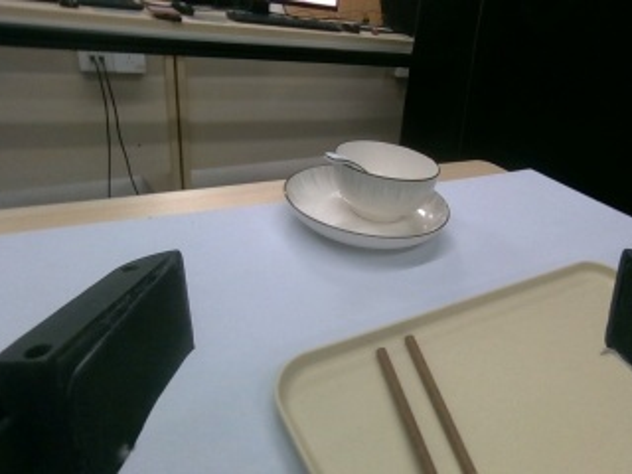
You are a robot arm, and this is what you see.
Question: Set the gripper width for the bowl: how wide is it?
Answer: 10.1 cm

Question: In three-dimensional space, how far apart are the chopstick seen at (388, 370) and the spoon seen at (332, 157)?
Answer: 20.7 cm

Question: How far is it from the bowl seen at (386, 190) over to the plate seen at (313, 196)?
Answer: 10.8 cm

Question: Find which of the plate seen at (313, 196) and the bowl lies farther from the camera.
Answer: The plate

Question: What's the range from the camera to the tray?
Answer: 28.5 cm

